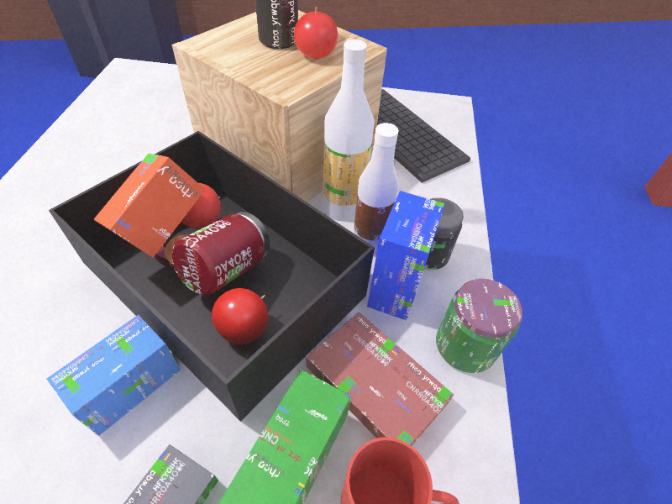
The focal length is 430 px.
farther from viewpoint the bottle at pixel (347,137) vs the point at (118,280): the bottle at pixel (347,137)
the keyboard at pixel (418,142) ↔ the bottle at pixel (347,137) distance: 32.3 centimeters
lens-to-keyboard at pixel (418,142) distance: 92.0 centimeters
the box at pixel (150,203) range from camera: 59.2 centimeters
